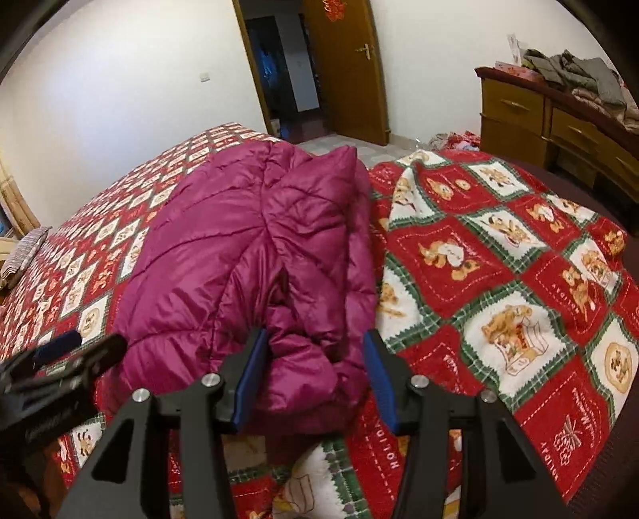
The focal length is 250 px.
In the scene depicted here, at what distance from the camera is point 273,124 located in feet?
7.938

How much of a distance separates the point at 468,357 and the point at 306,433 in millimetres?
105

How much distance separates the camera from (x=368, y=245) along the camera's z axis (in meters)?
0.167

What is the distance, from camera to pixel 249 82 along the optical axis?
1723 millimetres

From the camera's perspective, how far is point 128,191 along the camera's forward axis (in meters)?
0.688

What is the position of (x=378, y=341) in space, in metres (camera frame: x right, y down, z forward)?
(0.029, 0.029, 0.101)

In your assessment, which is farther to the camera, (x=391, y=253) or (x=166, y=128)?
(x=166, y=128)

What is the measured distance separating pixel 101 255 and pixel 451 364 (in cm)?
58.9

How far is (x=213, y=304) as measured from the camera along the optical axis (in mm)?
112

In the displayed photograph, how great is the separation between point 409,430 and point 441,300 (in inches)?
4.54

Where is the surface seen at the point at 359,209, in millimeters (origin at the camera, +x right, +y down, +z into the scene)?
(36, -49, 180)

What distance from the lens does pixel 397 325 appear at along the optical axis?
0.477ft

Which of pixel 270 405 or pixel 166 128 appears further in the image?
pixel 166 128

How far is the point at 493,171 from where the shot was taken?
0.856ft

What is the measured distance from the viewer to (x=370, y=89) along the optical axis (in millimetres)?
1684

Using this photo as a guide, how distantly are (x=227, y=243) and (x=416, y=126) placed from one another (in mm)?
2080

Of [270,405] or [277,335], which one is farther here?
[277,335]
